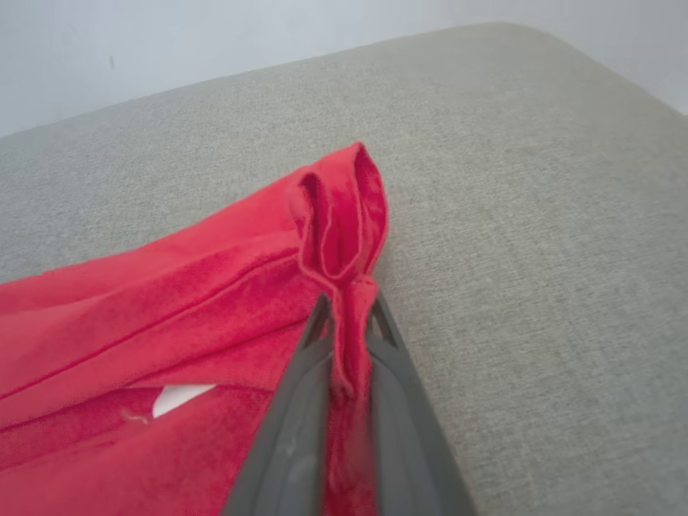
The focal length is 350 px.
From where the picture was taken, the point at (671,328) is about 0.114 m away.
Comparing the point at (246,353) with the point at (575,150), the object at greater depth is the point at (575,150).
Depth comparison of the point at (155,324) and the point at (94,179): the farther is the point at (94,179).
